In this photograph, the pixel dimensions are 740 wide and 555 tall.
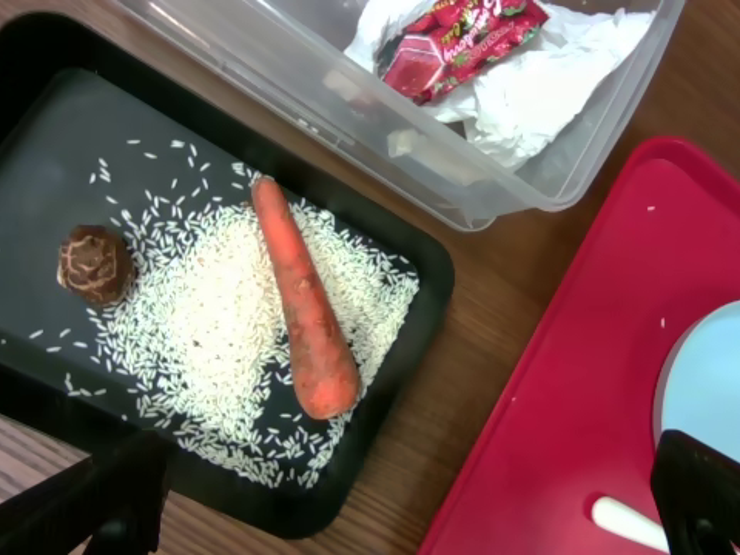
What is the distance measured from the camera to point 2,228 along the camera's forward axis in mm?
290

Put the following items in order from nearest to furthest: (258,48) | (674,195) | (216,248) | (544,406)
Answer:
(258,48)
(216,248)
(544,406)
(674,195)

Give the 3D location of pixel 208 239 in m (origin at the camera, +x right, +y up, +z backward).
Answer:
(-0.095, 0.023, -0.308)

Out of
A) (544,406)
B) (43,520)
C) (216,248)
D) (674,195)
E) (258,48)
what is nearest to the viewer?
(43,520)

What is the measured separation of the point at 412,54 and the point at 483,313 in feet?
0.575

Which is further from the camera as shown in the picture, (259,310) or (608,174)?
(608,174)

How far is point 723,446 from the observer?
0.370 m

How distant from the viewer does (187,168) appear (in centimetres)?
31.0

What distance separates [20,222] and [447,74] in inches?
10.19

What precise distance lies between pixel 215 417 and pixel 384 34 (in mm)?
253

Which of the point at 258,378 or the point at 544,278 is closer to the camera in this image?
the point at 258,378

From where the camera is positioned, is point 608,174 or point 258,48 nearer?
point 258,48

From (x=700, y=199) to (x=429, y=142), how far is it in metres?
0.265

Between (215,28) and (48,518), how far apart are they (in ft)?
0.949

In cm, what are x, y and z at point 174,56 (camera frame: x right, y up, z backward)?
(-11.7, 13.4, -31.2)

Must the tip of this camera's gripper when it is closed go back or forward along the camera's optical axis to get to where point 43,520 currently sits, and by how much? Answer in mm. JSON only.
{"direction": "back", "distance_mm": 27}

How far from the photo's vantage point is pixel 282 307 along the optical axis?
297mm

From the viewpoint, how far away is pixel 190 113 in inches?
11.82

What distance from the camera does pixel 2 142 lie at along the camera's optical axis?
29.2cm

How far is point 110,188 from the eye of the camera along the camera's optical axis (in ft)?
0.987

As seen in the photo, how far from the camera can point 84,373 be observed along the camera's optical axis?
292mm

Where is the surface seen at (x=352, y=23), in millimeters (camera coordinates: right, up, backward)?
(-11, 168, -332)

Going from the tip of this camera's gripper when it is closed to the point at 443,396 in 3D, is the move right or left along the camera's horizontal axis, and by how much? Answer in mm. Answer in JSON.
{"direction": "right", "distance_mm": 42}

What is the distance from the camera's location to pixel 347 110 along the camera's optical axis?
0.294 meters

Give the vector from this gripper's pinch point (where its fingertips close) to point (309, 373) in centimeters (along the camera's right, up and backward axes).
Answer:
(-4.1, -2.0, -18.7)

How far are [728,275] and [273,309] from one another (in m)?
0.361

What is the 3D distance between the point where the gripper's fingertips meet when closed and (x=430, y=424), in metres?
0.248
